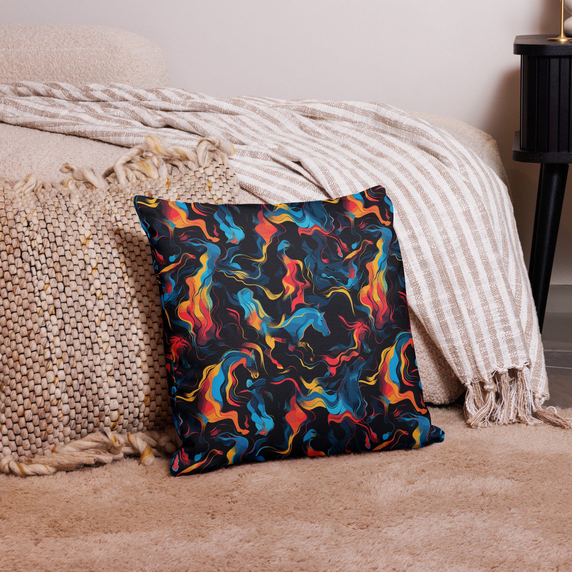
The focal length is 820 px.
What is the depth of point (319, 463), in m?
1.35
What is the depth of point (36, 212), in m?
1.37
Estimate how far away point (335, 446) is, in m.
1.35
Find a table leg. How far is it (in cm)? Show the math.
Location: (545, 232)
Edges: (540, 330), (553, 164)
Span in pixels = √((553 − 540)² + (330 − 164)²) = 167 px
Physical span ≈ 39.1 cm
Distance from the camera = focal length × physical span / span in pixels = 820 × 39.1 / 167 = 192.0 cm
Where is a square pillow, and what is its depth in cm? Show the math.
Location: (285, 329)
Edges: (143, 196), (381, 448)
Span in pixels = √((381 − 143)² + (448 − 196)²) = 347 px
Physical span ≈ 56.4 cm
Distance from the camera = focal length × physical span / span in pixels = 820 × 56.4 / 347 = 133.3 cm
